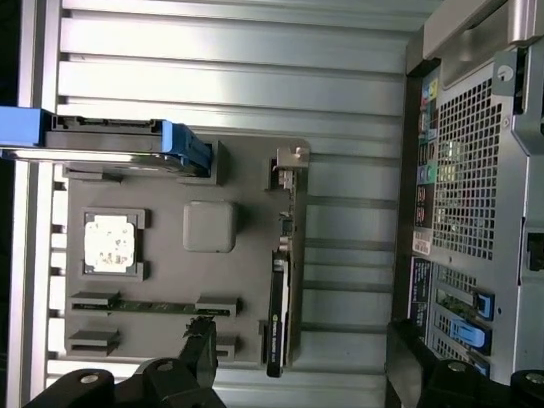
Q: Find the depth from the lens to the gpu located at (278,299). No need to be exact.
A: 29 centimetres
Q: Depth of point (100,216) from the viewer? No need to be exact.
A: 35 centimetres
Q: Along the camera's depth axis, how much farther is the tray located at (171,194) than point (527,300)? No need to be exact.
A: 16 centimetres
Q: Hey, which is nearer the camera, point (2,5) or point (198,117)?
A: point (198,117)
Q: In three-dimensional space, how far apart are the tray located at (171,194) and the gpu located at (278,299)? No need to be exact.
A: 15 centimetres
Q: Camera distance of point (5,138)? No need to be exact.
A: 21 centimetres
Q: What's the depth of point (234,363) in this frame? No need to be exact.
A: 37 centimetres
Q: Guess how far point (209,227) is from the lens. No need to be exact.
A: 22 centimetres
